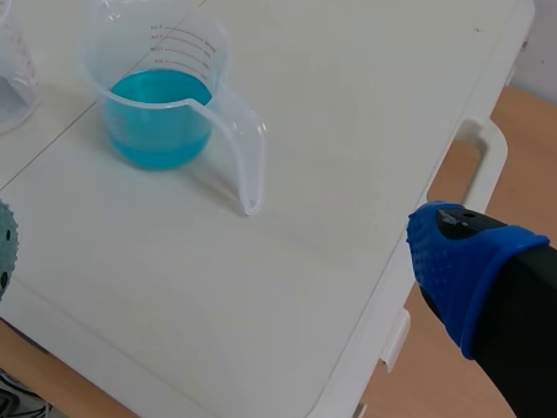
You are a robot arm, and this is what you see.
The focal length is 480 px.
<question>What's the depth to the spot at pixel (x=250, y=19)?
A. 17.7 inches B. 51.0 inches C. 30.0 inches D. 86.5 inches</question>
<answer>A.</answer>
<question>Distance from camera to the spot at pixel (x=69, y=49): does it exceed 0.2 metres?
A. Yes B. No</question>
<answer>A.</answer>
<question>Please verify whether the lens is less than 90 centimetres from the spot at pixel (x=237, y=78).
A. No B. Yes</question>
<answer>B.</answer>
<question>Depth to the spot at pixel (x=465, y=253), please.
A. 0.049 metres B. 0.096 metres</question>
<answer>B.</answer>
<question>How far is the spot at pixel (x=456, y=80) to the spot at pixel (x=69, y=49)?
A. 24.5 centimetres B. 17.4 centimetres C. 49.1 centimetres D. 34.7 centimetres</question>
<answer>D.</answer>
